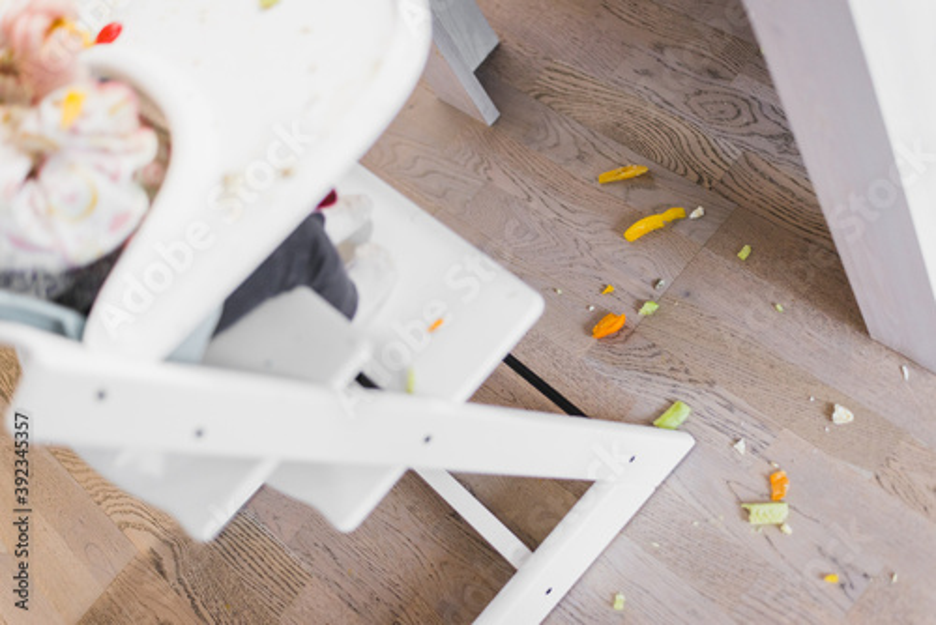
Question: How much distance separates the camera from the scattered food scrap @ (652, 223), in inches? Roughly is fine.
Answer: approximately 62 inches

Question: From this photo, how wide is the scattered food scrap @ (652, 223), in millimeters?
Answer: approximately 16 millimeters

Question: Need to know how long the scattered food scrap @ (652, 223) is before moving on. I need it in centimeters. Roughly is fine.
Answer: approximately 7 centimeters

